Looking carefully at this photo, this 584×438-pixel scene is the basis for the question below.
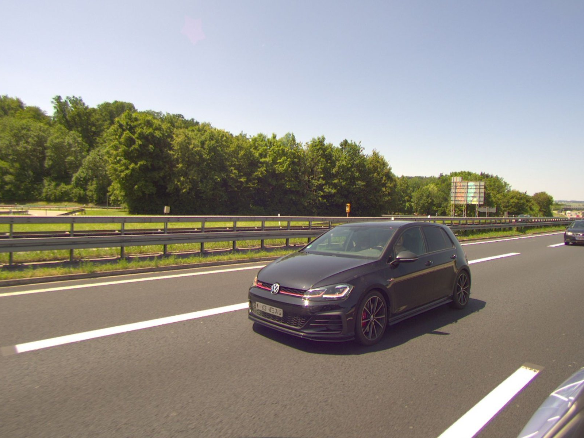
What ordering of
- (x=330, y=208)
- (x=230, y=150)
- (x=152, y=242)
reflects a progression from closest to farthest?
(x=152, y=242) → (x=230, y=150) → (x=330, y=208)

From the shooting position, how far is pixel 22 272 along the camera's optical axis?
26.4ft

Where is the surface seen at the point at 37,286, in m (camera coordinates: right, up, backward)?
(-5.45, -1.39, -7.48)

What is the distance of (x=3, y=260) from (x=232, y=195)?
40.6m

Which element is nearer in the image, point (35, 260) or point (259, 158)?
point (35, 260)

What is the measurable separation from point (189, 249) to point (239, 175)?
3796 cm

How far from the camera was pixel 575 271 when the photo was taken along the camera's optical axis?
1043cm

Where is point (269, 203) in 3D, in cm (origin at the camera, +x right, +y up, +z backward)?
(-337, 218, -5273)

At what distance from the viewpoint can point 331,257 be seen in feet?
16.4

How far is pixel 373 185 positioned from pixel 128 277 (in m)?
52.0

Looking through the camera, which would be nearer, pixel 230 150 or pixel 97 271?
pixel 97 271

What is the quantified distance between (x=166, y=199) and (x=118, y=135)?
9.33 metres

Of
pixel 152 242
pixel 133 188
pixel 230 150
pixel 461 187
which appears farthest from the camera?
pixel 461 187

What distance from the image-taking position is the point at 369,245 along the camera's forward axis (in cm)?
660

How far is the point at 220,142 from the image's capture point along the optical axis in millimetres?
46653

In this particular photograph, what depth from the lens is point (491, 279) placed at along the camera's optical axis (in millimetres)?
8917

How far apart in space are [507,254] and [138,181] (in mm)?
38608

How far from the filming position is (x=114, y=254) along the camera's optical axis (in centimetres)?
1060

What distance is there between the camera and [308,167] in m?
57.2

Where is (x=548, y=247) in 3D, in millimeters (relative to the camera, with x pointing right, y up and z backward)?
(12565, -1350, -18558)

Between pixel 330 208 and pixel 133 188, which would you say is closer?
pixel 133 188

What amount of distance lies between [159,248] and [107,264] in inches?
97.6

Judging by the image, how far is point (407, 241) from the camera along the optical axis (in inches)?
231
